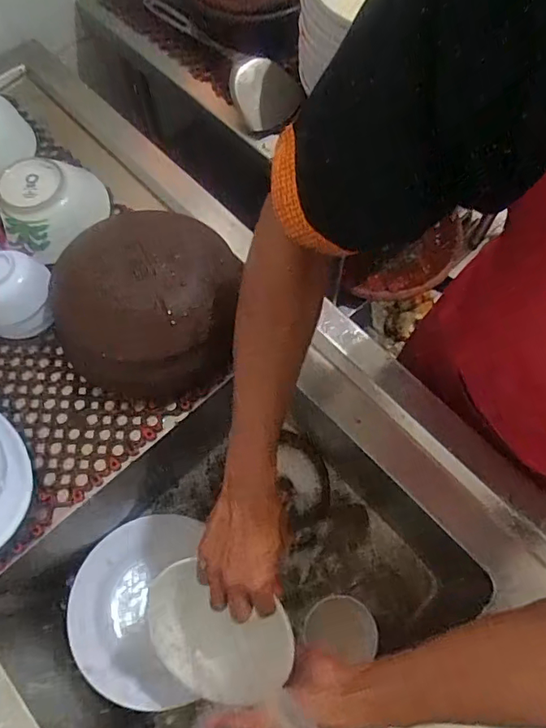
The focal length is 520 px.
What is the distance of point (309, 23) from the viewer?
2.045 feet

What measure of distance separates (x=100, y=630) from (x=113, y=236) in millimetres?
478

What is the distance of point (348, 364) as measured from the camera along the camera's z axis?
59.6 cm

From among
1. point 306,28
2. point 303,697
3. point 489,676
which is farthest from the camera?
point 306,28

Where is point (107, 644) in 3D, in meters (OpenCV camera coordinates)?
(-0.203, 0.345, 0.638)

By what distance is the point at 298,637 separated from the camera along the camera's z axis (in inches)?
26.26

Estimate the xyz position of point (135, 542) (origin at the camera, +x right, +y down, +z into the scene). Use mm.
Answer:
(-187, 243, 705)

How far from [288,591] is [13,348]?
1.530 feet

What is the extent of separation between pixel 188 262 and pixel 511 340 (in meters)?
0.328

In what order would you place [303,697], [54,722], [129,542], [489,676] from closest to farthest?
[489,676]
[303,697]
[54,722]
[129,542]

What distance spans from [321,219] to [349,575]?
0.487m

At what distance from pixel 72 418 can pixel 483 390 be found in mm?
443

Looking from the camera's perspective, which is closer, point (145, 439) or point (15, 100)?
point (145, 439)

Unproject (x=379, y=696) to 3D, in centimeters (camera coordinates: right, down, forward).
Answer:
(9.0, 27.9, 43.4)

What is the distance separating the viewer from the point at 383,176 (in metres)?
0.424

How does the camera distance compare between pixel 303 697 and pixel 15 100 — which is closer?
pixel 303 697

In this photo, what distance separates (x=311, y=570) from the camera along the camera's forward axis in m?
0.703

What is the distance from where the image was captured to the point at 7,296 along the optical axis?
564mm

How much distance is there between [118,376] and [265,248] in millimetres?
232

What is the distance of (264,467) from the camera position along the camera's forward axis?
460 mm

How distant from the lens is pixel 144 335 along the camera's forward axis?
0.521 m

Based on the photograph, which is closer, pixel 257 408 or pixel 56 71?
pixel 257 408

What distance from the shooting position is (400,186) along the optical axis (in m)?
0.435
